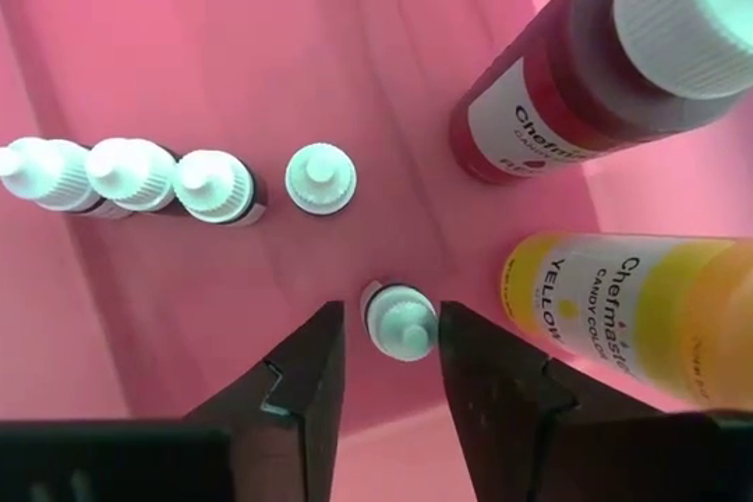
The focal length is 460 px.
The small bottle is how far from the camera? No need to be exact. Approximately 10 centimeters.
